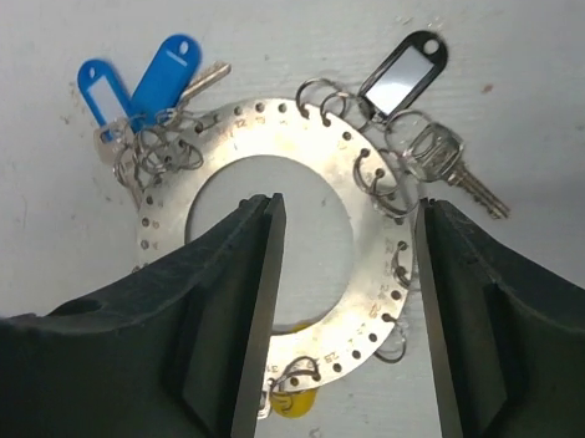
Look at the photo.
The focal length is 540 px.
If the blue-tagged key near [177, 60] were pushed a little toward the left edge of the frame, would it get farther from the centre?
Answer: yes
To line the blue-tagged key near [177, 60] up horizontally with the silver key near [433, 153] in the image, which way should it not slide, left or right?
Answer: left
